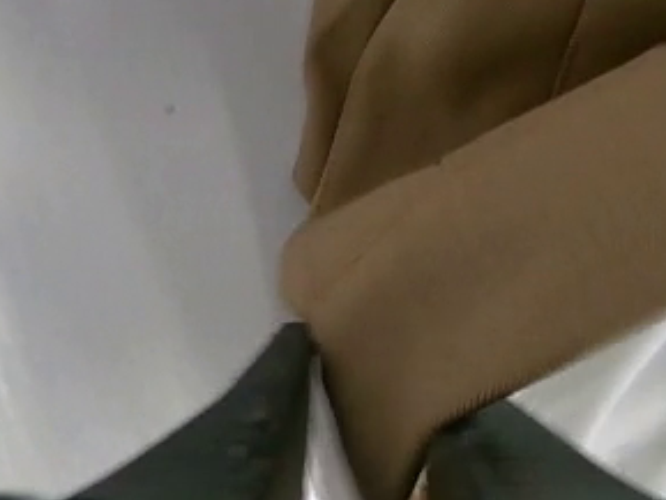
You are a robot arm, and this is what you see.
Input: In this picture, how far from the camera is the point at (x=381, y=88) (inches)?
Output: 6.8
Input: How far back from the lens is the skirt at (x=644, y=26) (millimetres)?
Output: 170
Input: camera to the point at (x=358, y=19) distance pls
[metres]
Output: 0.179
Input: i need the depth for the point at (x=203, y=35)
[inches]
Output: 7.2
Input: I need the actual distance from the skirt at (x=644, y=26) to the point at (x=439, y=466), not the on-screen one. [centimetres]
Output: 10.2
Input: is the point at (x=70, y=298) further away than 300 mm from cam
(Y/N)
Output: N
